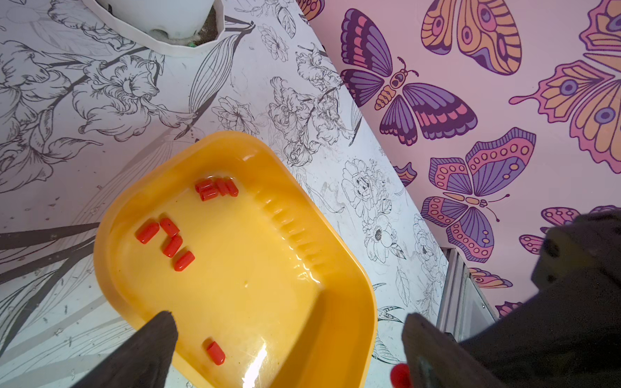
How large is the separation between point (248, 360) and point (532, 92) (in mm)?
559

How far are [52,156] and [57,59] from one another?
87mm

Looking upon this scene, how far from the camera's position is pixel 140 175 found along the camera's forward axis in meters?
0.20

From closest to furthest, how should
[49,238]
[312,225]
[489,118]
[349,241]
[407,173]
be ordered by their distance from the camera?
[49,238], [312,225], [349,241], [489,118], [407,173]

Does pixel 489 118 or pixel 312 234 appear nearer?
pixel 312 234

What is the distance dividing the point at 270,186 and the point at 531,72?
18.21 inches

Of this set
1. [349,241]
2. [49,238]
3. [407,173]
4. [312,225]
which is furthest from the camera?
[407,173]

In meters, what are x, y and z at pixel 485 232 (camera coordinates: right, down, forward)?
(0.390, 0.081, 0.566)

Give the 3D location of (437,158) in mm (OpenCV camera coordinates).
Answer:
(277, -74, 546)

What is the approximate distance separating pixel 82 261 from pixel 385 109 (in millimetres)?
568

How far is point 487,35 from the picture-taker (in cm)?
41.6

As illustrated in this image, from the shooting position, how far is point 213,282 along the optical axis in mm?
217

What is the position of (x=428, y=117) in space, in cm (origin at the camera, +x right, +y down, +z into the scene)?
(24.5, -15.1, 51.8)

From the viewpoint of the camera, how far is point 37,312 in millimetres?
141

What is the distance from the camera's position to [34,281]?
0.472 feet

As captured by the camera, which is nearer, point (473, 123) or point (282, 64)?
point (282, 64)

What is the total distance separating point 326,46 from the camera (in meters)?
0.55

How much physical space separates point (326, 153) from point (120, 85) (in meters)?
0.28

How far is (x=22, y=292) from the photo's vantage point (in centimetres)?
13.9

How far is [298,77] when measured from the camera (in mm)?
410

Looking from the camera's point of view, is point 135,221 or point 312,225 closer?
point 135,221

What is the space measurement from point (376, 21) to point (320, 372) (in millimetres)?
564

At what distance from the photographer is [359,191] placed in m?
0.43
